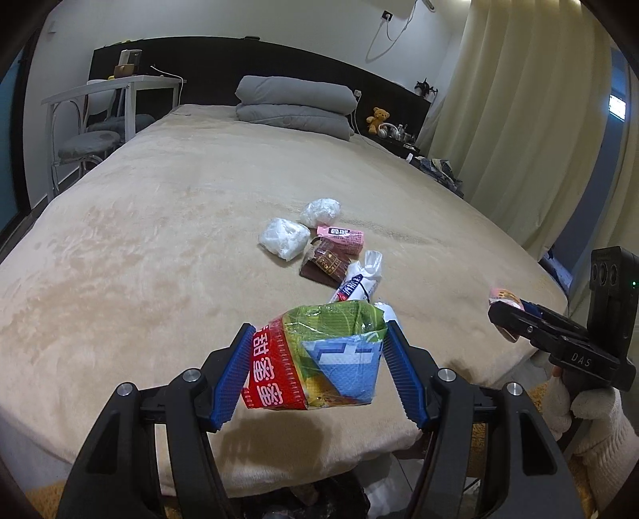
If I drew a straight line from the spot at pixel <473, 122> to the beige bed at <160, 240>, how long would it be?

About 83.0 inches, straight-line.

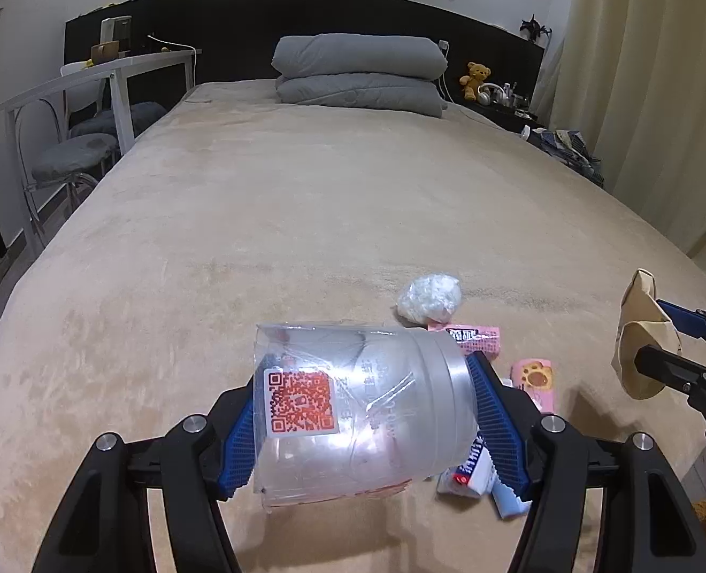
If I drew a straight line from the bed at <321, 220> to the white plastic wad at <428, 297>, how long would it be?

About 8.0 inches, straight-line.

